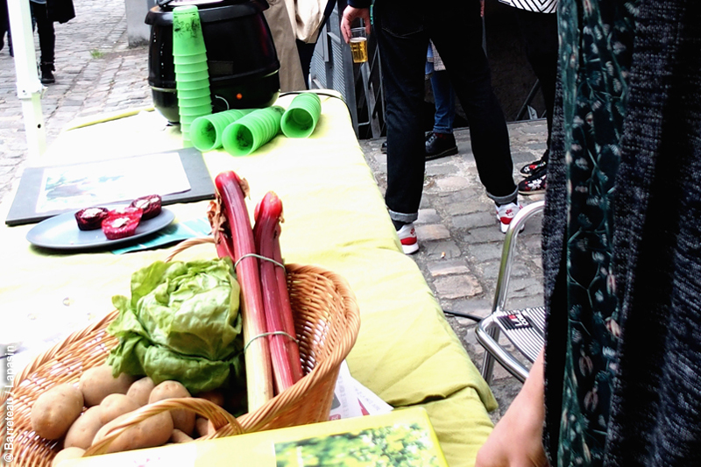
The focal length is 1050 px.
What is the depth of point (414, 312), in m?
1.886
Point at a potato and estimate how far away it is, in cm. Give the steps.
Location: (138, 433)
Edge pixels: (93, 442), (172, 427)
Span in pixels = √((172 - 93)² + (442 - 427)²) = 80 px
Actual span ≈ 11.0 cm
Depth = focal length × actual span / span in pixels = 1050 × 11.0 / 80 = 144.4 cm
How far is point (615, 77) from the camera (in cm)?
120.1
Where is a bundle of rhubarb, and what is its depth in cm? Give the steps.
Location: (258, 286)
Edge pixels: (234, 173), (278, 392)
Span in pixels = √((278 - 234)² + (392 - 173)²) = 223 px
Actual span ≈ 35.0 cm
Depth = focal length × actual span / span in pixels = 1050 × 35.0 / 223 = 164.8 cm
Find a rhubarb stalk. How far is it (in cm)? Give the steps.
Location: (248, 288)
Edge pixels: (230, 171), (262, 404)
Span in pixels = √((262 - 230)² + (404 - 171)²) = 235 px
Actual span ≈ 36.4 cm
Depth = focal length × actual span / span in pixels = 1050 × 36.4 / 235 = 162.6 cm
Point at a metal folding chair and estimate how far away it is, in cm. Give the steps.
Location: (512, 320)
Edge pixels: (506, 369), (526, 206)
Span in pixels = √((526 - 506)² + (369 - 206)²) = 164 px
Actual span ≈ 37.8 cm
Depth = focal length × actual span / span in pixels = 1050 × 37.8 / 164 = 242.0 cm
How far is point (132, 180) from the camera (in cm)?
244.7
